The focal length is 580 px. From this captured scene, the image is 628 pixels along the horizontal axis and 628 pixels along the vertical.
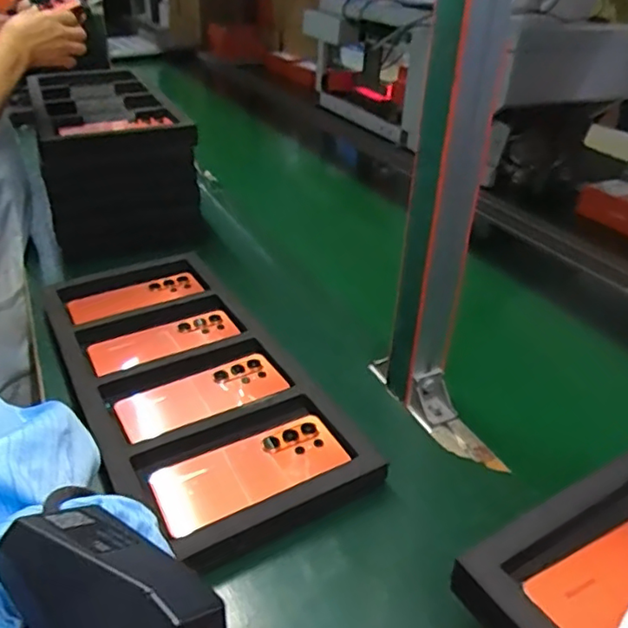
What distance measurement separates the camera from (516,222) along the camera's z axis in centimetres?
105.1

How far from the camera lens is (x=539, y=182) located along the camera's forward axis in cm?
128.4

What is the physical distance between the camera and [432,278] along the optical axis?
0.548 m

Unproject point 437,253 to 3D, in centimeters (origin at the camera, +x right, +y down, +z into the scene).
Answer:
(11.5, -5.6, 53.7)

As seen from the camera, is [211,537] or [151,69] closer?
[211,537]

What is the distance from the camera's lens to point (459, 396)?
1.540 m

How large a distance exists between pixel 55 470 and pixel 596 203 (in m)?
1.117

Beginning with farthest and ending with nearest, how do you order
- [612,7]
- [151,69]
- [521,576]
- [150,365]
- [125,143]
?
[151,69] → [612,7] → [125,143] → [150,365] → [521,576]

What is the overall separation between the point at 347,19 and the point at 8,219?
1.111m

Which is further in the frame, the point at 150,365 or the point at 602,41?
the point at 602,41

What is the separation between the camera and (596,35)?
114.2 cm

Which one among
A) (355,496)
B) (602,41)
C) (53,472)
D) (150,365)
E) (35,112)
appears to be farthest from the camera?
(35,112)

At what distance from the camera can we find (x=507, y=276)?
4.564 feet

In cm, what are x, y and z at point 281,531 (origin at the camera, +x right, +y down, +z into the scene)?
(-2.7, 18.2, 48.5)

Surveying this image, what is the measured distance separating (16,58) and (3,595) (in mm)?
793

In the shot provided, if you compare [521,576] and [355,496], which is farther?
[355,496]

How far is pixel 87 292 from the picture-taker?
764mm

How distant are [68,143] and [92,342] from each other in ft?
0.969

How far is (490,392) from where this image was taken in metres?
1.508

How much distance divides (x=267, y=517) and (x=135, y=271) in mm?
446

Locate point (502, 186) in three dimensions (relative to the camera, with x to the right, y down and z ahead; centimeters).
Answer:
(41.9, -28.4, 128.2)

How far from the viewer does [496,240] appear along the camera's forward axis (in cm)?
134.8

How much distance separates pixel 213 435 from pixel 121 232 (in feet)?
1.372
